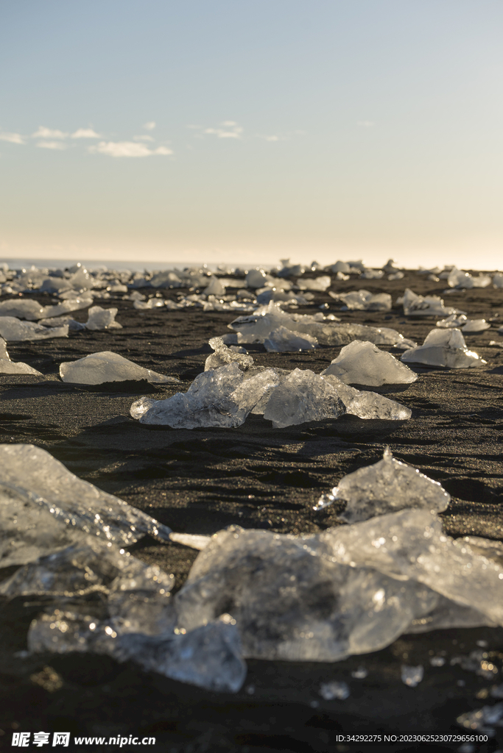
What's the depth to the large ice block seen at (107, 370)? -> About 2.64m.
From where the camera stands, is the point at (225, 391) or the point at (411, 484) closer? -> The point at (411, 484).
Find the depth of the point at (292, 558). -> About 1.33m.
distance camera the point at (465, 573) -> About 1.30m.
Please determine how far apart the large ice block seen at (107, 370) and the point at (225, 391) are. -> About 0.61m.
